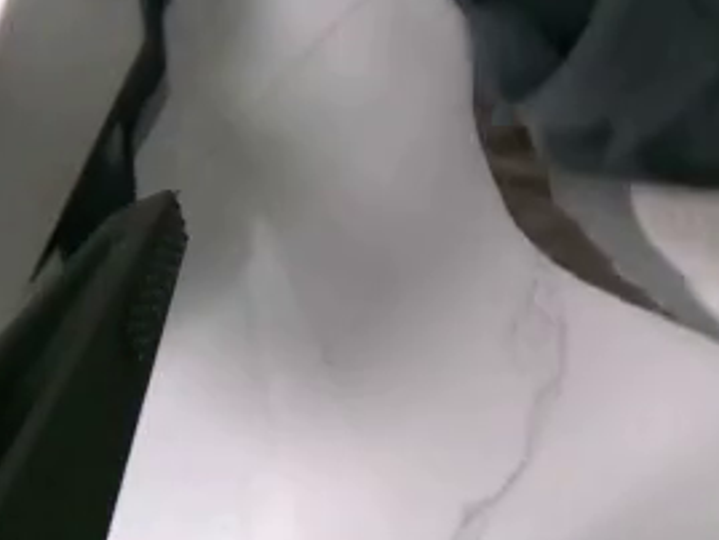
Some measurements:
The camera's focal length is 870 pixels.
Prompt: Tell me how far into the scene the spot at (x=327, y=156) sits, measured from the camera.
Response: 645 mm

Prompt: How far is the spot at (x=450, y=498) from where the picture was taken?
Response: 713 mm

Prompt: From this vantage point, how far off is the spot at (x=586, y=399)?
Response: 716 mm

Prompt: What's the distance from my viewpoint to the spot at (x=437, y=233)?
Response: 668 mm

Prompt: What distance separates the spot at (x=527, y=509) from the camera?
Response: 727 mm

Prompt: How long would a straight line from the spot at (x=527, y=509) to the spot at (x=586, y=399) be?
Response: 106 mm

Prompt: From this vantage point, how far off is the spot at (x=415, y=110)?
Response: 648 mm

